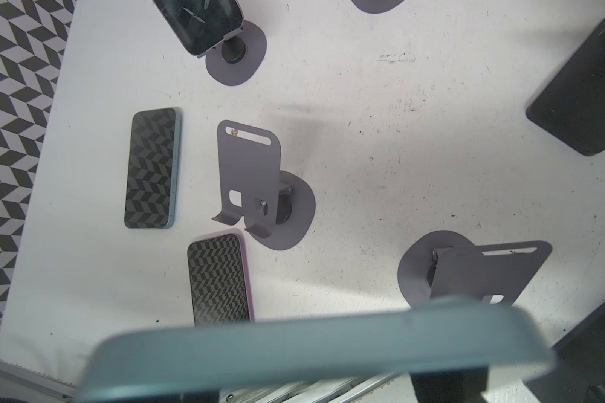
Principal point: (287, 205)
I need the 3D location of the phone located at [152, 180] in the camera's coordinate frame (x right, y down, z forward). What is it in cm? (-20.5, -4.3, 33.6)
